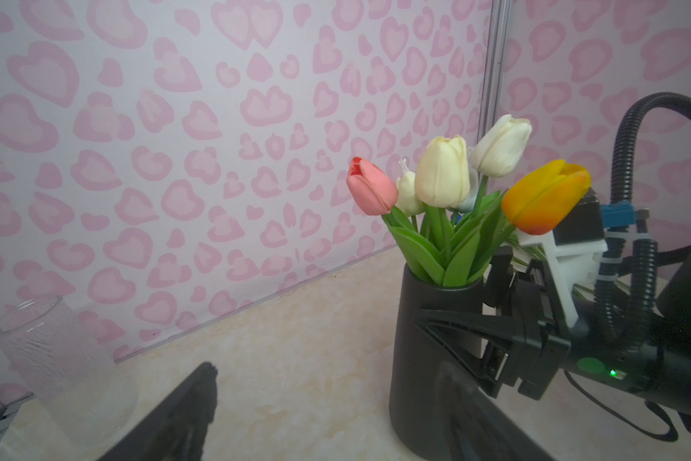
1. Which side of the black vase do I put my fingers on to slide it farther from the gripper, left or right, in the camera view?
left
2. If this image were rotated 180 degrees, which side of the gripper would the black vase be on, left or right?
left
